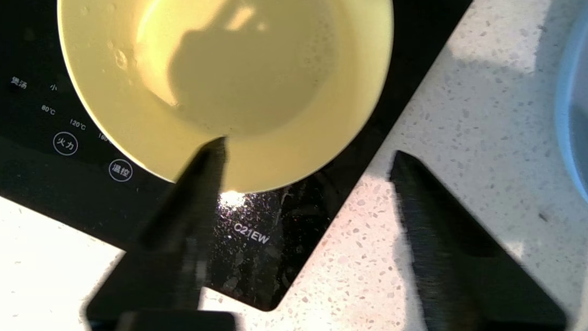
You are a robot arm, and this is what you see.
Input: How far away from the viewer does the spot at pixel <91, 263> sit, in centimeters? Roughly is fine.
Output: 19
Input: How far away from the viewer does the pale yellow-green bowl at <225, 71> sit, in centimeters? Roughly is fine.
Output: 17
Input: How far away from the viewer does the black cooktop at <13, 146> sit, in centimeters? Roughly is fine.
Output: 17
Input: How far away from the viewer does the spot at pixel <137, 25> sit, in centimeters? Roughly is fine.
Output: 16
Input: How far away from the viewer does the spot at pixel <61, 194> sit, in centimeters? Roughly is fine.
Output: 18
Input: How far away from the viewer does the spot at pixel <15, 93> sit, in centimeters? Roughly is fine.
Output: 16
